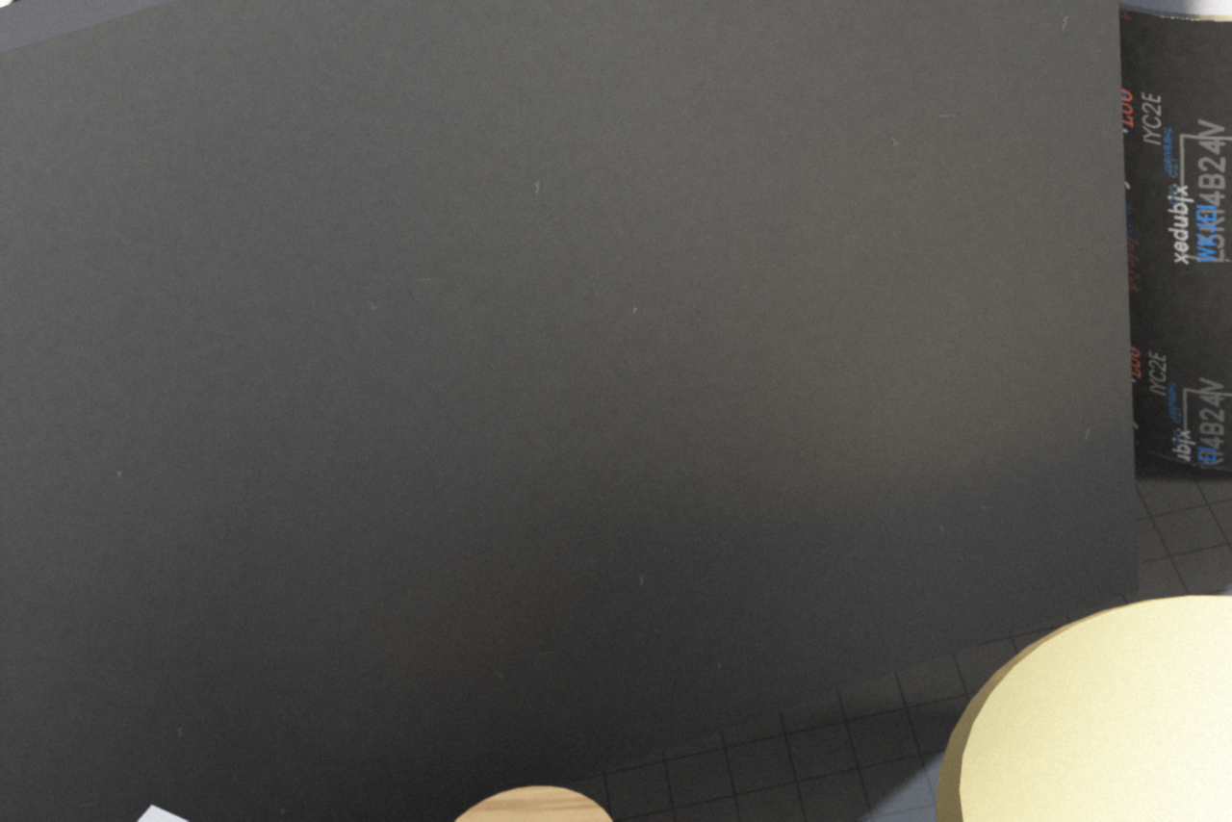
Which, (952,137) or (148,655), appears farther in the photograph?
(148,655)

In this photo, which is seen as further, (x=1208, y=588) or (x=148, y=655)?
(x=1208, y=588)

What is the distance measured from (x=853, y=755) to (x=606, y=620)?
0.176ft

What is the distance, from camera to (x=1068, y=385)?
0.336 meters

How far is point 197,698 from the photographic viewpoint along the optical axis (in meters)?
0.329

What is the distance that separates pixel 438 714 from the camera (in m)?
0.345

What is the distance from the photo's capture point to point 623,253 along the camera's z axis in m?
0.297

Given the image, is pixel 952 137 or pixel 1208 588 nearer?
pixel 952 137

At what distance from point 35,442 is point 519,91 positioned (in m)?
0.089

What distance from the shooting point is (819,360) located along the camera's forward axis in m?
0.319

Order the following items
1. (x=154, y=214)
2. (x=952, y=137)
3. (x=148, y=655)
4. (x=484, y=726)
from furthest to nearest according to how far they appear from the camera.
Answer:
(x=484, y=726) > (x=148, y=655) > (x=952, y=137) > (x=154, y=214)

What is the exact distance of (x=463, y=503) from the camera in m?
0.318

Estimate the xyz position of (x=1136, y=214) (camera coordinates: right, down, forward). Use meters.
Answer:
(0.095, -0.036, 0.358)

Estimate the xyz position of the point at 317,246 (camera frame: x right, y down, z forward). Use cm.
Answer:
(-4.3, -2.4, 28.3)

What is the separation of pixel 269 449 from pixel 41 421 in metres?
0.034

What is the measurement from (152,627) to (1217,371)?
0.659 feet

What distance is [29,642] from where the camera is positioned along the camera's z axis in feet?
1.025

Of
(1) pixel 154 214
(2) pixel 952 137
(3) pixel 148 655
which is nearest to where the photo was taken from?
(1) pixel 154 214

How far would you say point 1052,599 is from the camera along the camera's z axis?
36.8 centimetres

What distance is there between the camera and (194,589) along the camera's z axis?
315mm

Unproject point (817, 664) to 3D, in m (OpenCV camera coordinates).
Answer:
(0.037, 0.047, 0.362)

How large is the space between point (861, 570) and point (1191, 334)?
79 mm

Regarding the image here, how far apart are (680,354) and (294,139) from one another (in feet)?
0.241
